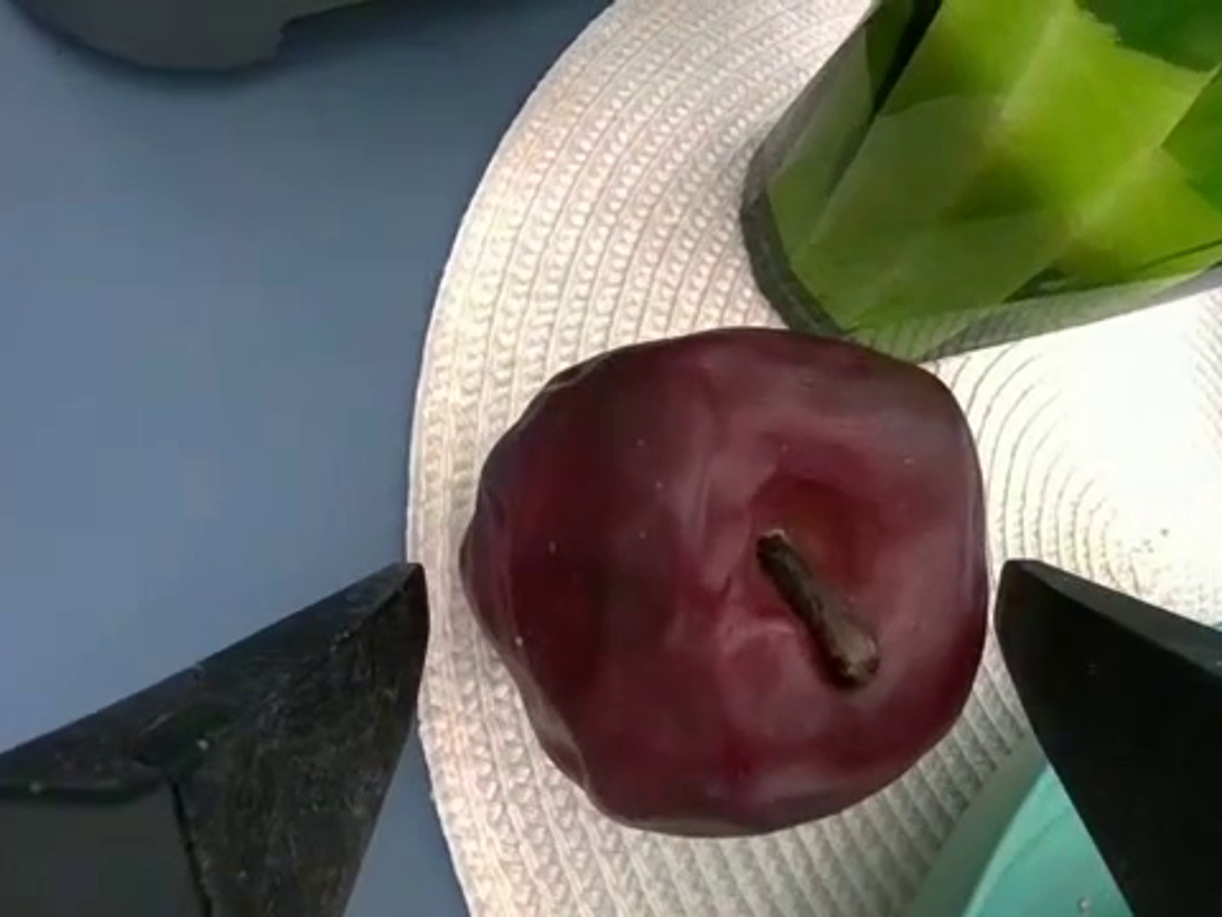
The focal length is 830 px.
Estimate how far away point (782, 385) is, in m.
0.094
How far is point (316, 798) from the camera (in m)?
0.079
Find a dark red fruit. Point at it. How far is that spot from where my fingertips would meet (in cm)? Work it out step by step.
Where the fingertips would meet: at (709, 611), depth ≈ 11.0 cm
Dark red fruit: at (726, 584), depth ≈ 8.6 cm
Forward = object depth - fingertip depth = 8.6 - 11.0 = -2.4 cm
Right of the fingertips ≈ 0.0 cm
Down from the fingertips ≈ -0.7 cm
Straight-line distance = √(forward² + right² + down²) = √((-2.4)² + 0.0² + (-0.7)²) = 2.5 cm
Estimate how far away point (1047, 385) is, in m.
0.215
